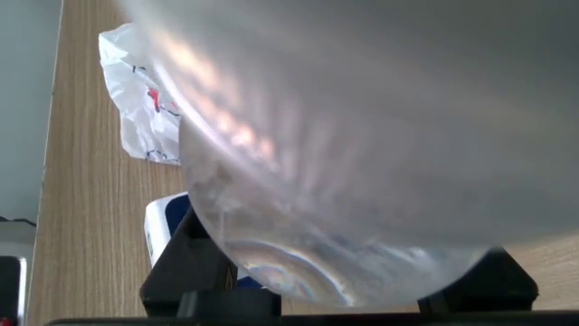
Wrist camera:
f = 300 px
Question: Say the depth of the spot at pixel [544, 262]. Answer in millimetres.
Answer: 324 mm

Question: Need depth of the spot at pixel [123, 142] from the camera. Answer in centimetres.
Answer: 29.2 cm

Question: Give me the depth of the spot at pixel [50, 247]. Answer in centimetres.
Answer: 23.3 cm

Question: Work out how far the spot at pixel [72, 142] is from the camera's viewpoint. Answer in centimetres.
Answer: 28.2 cm

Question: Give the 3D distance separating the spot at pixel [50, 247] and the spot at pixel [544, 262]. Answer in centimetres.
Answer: 48.4 cm

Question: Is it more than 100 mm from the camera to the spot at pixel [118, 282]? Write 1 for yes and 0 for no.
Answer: 1

